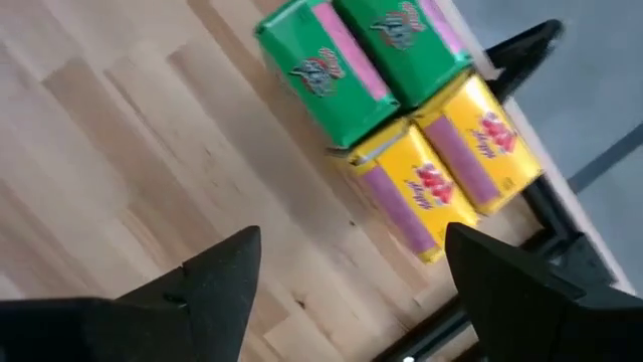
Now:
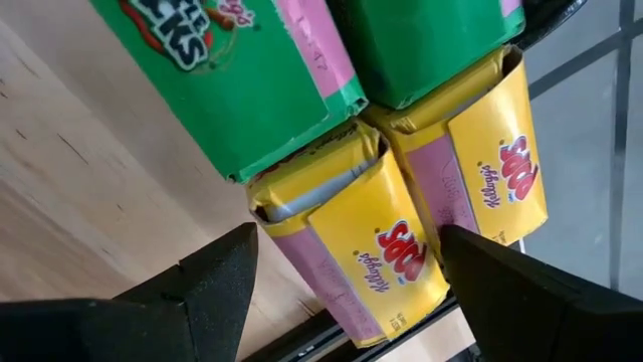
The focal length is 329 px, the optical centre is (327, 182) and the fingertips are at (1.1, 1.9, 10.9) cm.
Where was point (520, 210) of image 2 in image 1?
[515, 161]
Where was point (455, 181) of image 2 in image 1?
[458, 142]
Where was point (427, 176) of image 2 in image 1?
[442, 141]
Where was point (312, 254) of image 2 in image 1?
[382, 183]
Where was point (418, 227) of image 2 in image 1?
[444, 171]
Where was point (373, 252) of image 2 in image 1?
[415, 181]
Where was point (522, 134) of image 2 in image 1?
[492, 111]
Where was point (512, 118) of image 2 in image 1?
[481, 102]
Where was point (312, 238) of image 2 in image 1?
[380, 171]
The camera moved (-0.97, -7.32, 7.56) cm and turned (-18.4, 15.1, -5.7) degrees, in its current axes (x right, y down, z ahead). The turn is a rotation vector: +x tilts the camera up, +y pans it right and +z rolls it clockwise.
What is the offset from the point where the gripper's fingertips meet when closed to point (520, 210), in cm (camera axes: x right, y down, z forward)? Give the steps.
Same point in image 1: (515, 161)
Lens distortion: small
With the camera's turn undone = (515, 161) rotated by (18.4, -15.1, 5.7) degrees = (427, 71)
Shift in y = 71 - 210 = -139 px
Pixels from centre = 71 - 182 = -111 px
Depth = (focal length * move down - pixels from centre * move ahead) / shift = (329 * (-7.32) - (-111) * 7.56) / (-139) = (-2408.28 - (-839.16)) / (-139) = -1569.12 / (-139) = 11.3 cm
Right of the camera = (x - centre x) * depth / focal length = (520 - 327) * 11.3 / 329 = 6.6 cm
Down from the camera = (y - centre y) * depth / focal length = (210 - 182) * 11.3 / 329 = 1.0 cm
From the fingertips = (right, down, depth) - fingertips = (6.6, 1.0, 11.3) - (1.1, 1.9, 10.9) = (5.5, -0.9, 0.4) cm
Would the fingertips close on that exact spot? no
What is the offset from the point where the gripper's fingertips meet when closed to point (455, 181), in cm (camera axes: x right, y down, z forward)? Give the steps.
Same point in image 1: (458, 142)
Lens distortion: small
With the camera's turn undone = (458, 142) rotated by (18.4, -15.1, 5.7) degrees = (380, 43)
Shift in y = 43 - 181 = -138 px
Pixels from centre = 43 - 182 = -139 px
Depth = (focal length * move down - pixels from centre * move ahead) / shift = (329 * (-7.32) - (-139) * 7.56) / (-138) = (-2408.28 - (-1050.84)) / (-138) = -1357.44 / (-138) = 9.8 cm
Right of the camera = (x - centre x) * depth / focal length = (455 - 327) * 9.8 / 329 = 3.8 cm
Down from the camera = (y - centre y) * depth / focal length = (181 - 182) * 9.8 / 329 = 0.0 cm
From the fingertips = (right, down, depth) - fingertips = (3.8, 0.0, 9.8) - (1.1, 1.9, 10.9) = (2.7, -1.9, -1.1) cm
Would the fingertips close on that exact spot? no
